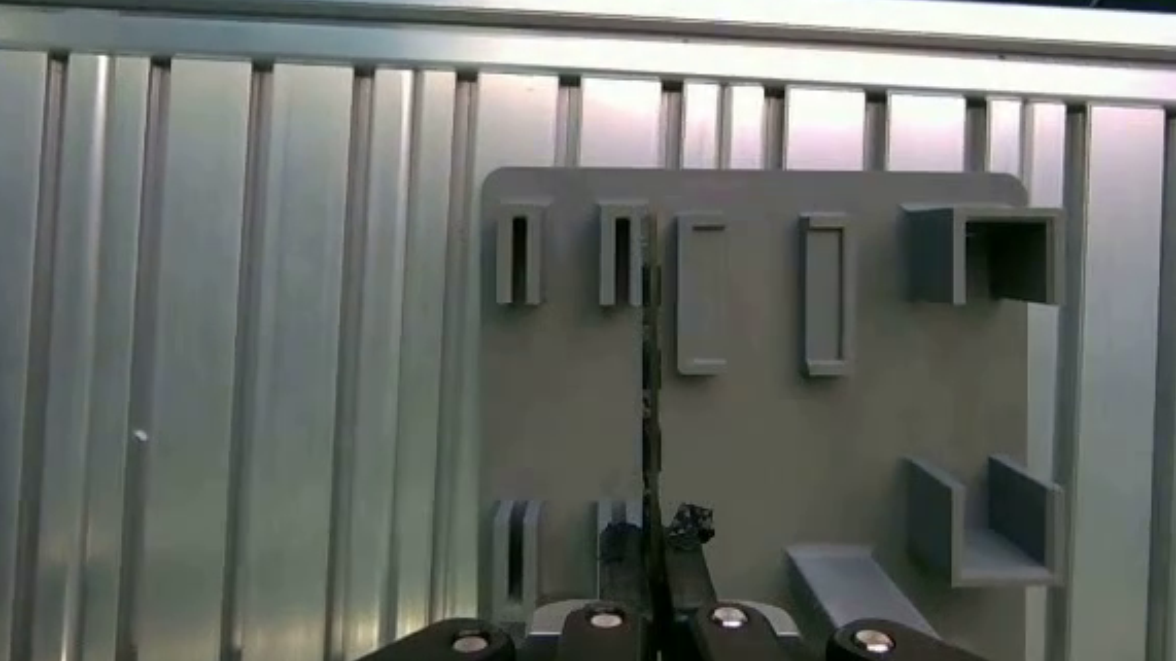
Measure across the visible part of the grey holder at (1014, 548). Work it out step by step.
Real size: about 5.1 cm
Opposite edges: (907, 520), (1063, 520)
Size in the image = 1063 - 907 = 156 px
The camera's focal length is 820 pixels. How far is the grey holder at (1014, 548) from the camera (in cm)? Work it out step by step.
Depth = focal length * real size / size in the image = 820 * 5.1 / 156 = 26.8 cm
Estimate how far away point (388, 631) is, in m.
0.308
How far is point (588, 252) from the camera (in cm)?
30.6
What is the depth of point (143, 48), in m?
0.309
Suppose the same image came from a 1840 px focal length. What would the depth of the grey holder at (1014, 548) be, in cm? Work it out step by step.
Depth = focal length * real size / size in the image = 1840 * 5.1 / 156 = 60.2 cm
